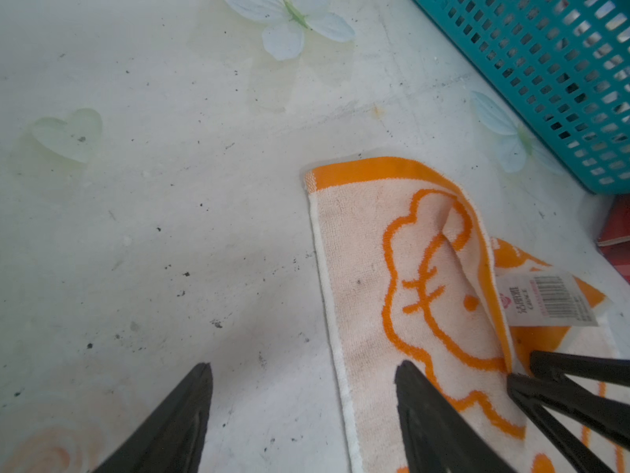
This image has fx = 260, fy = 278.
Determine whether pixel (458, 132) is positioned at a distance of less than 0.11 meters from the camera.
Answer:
No
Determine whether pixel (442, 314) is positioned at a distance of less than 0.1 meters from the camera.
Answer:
No
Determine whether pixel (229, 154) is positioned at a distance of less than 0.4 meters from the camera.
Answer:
Yes
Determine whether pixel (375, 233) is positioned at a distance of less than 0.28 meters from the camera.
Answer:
Yes
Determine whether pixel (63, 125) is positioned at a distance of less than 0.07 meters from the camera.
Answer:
No
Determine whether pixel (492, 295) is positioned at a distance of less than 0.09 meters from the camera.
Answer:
No
